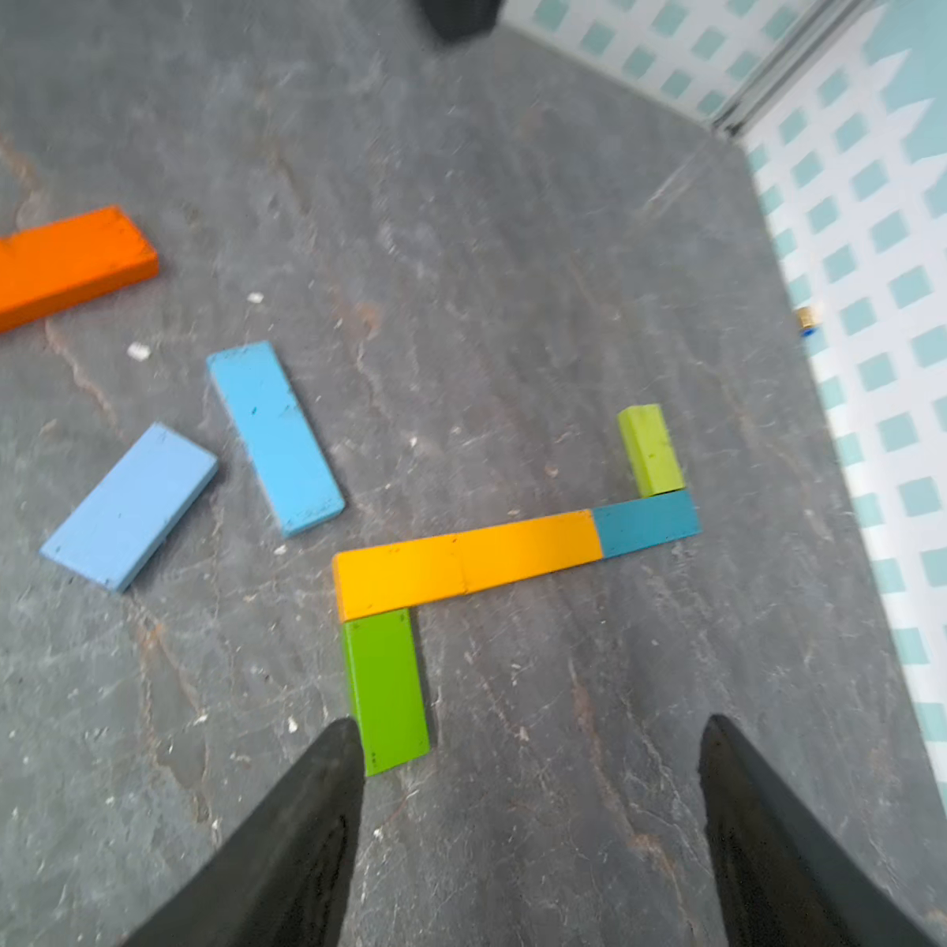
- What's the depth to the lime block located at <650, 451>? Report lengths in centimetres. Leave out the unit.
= 37.3
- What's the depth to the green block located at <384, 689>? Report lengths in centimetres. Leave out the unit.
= 23.9
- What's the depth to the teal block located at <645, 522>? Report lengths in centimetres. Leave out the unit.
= 34.8
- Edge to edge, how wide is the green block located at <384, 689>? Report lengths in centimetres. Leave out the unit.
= 3.1
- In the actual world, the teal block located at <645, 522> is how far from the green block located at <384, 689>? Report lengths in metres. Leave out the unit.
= 0.188
